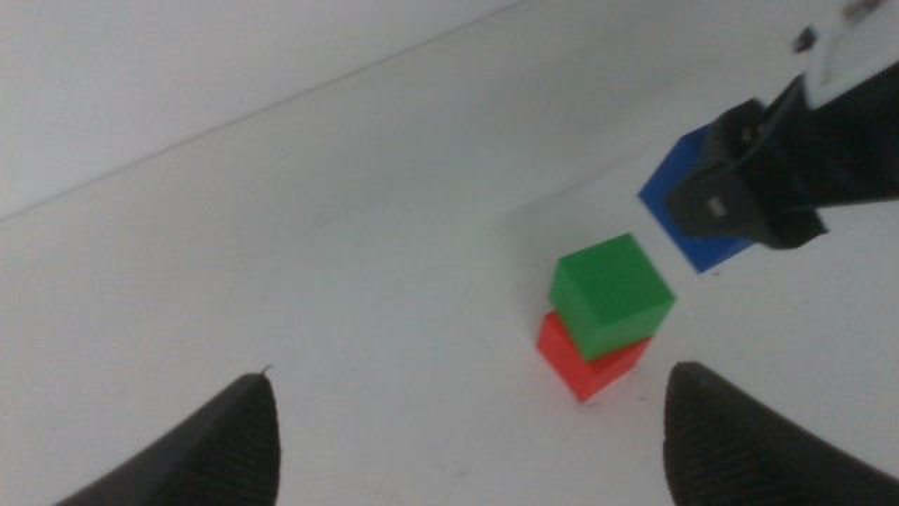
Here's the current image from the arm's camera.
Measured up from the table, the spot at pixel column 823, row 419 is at 0 mm.
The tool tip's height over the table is 312 mm.
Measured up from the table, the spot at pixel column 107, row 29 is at 136 mm.
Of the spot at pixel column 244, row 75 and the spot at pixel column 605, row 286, the spot at pixel column 244, row 75 is lower.
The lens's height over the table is 428 mm.
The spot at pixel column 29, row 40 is 149 mm above the table.
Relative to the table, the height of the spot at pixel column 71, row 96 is 94 mm.
